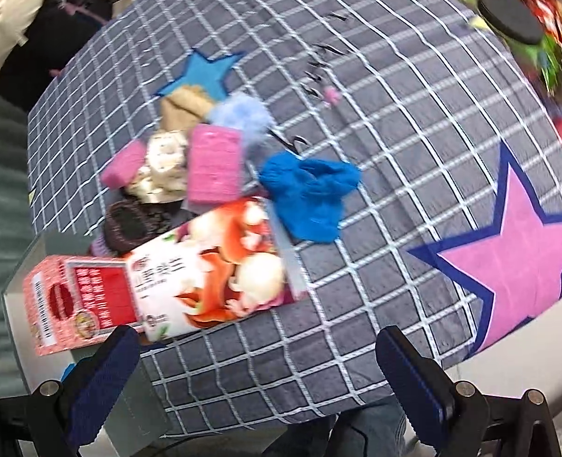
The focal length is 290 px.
Would you say the point at (315,92) sits under 0.6 m away from the camera? Reply YES or NO.
YES
distance camera the point at (431,289)
(Unit: m) Use a full sentence.
From the look of it, the point at (431,289) is 0.229 m from the camera.
The point at (205,446) or the point at (273,77): which one is farther away from the camera? Use a full sentence.
Ranking the point at (205,446) and the point at (273,77) by depth, the farther comes out as the point at (205,446).
Could you check if the point at (179,273) is closer to the camera than 0.5 m? Reply YES or NO.
YES
How far is the point at (205,446) away from the point at (463,234) (m)? Use a full sentence.
The distance of the point at (205,446) from the point at (463,234) is about 1.085 m.
